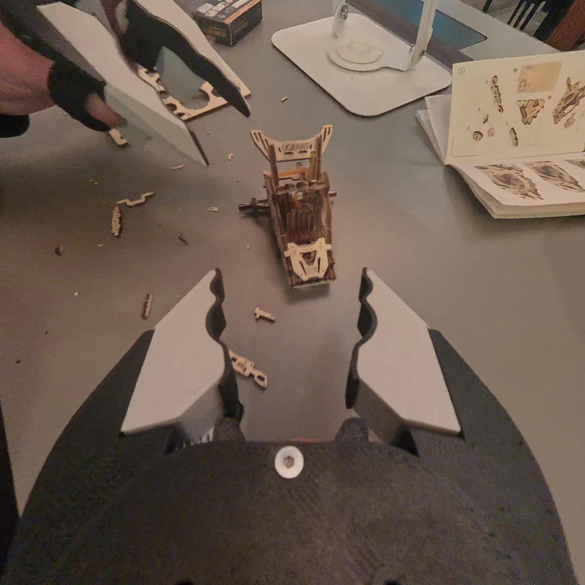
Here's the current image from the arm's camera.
the spot at (314, 175) depth estimate: 0.181 meters
distance from the spot at (450, 429) to the spot at (283, 207): 0.175 meters
the spot at (202, 374) camera range: 0.072 meters
distance from camera to the spot at (283, 207): 0.195 meters
farther from viewpoint the spot at (33, 79) vs the spot at (450, 429): The spot at (33, 79)
the spot at (198, 259) camera distance: 0.208 meters
the spot at (491, 292) depth (from camera): 0.202 meters
